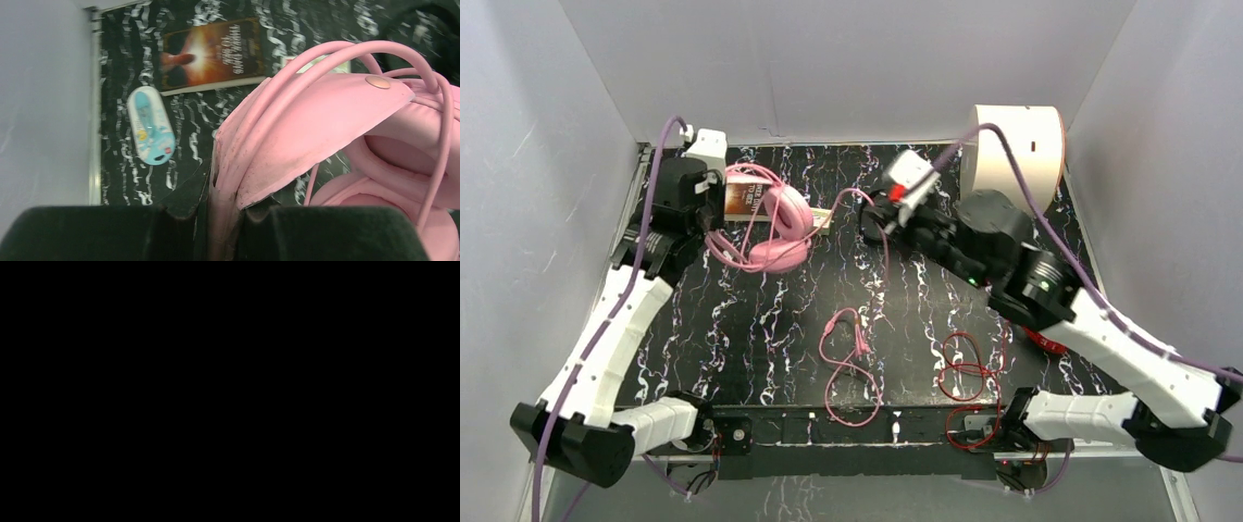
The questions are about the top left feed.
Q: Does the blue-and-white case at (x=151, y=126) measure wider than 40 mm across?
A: Yep.
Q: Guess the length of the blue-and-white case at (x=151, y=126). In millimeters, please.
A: 169 mm.
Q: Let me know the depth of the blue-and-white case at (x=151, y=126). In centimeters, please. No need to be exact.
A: 47 cm.
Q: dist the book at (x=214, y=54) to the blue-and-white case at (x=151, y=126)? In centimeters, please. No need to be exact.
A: 19 cm.
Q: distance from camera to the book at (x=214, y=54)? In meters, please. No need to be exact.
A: 0.47 m.
